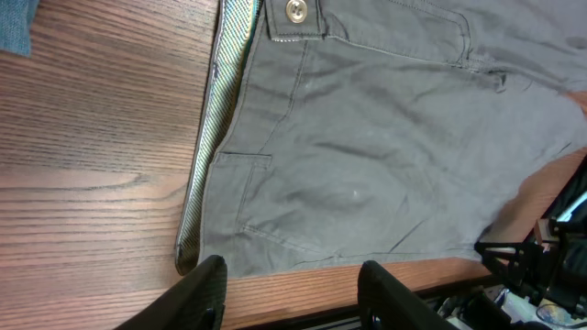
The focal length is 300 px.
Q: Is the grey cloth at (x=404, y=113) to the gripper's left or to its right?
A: Right
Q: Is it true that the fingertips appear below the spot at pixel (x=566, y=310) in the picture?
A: No
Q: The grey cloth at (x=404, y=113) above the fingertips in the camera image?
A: Yes
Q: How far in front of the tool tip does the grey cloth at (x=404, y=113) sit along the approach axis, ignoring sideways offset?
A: Around 23 cm
